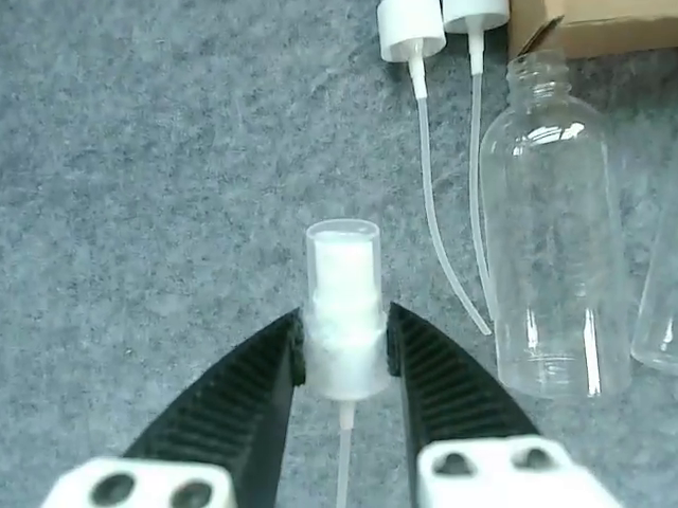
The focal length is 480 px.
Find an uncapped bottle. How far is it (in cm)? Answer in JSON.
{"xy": [548, 222], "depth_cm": 18.1}
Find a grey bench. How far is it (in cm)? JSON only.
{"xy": [159, 159], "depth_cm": 19.2}
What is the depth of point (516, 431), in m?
0.085
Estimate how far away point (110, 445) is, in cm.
20.5
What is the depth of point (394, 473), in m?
0.195
